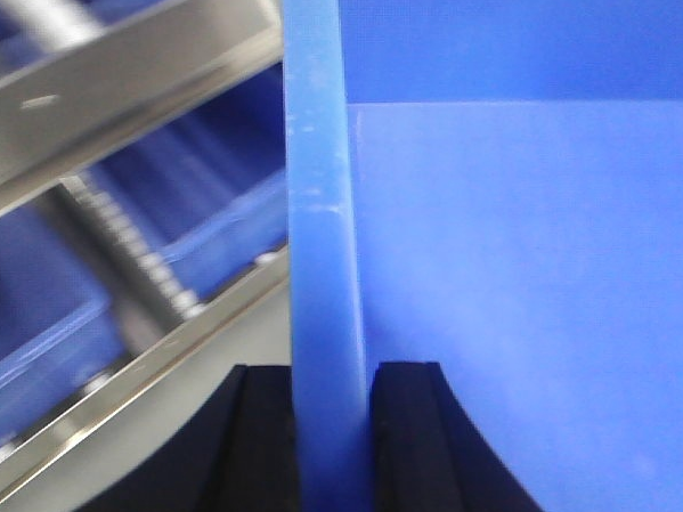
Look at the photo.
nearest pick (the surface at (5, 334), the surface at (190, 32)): The surface at (190, 32)
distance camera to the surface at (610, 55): 321 mm
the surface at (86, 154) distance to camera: 422 mm
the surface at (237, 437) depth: 90 mm
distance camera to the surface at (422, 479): 80 mm
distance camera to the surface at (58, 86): 364 mm
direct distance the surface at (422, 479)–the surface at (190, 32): 406 mm
